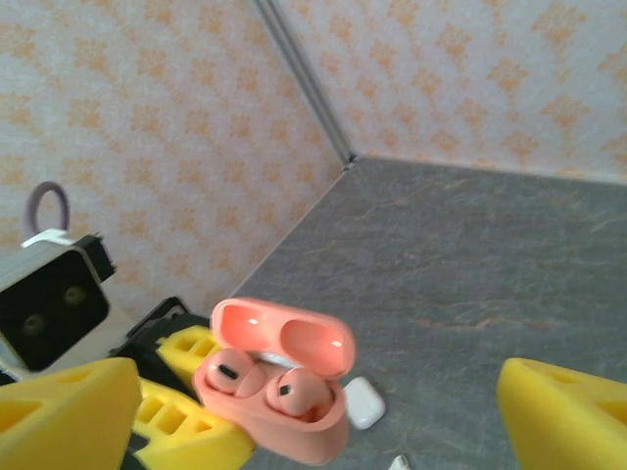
Tell me the distance from the camera to the case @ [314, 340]. I need it in inches.
5.6

What left-right shift would put the TCP in line with the coral earbud @ [233, 374]? I need it in inches. Use signs: + is right.
-1.2

How far must the end effector move forward until its tips are level with the coral earbud @ [233, 374]? I need it in inches.
1.3

am I lined up on the case to within 2 inches
(Y/N)
Y

